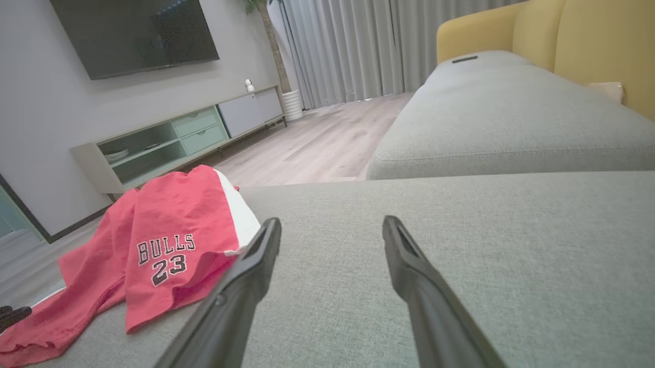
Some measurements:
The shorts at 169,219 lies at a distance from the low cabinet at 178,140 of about 7 ft.
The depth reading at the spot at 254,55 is 10 ft.
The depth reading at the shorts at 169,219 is 1 ft.
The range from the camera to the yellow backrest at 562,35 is 3 ft.
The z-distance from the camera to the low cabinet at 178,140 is 7 ft.
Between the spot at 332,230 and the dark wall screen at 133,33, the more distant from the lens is the dark wall screen at 133,33.
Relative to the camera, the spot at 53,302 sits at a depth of 1 ft.
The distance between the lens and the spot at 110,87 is 6 ft.
